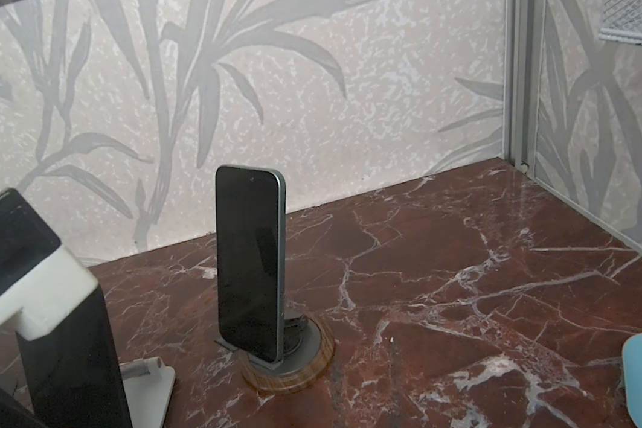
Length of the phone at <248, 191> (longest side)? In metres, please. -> Looks like 0.145 metres.
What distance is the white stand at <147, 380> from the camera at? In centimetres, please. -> About 39.1 centimetres.
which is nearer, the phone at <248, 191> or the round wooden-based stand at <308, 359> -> The nearer one is the phone.
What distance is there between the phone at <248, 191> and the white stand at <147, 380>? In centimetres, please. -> Roughly 20.6 centimetres.
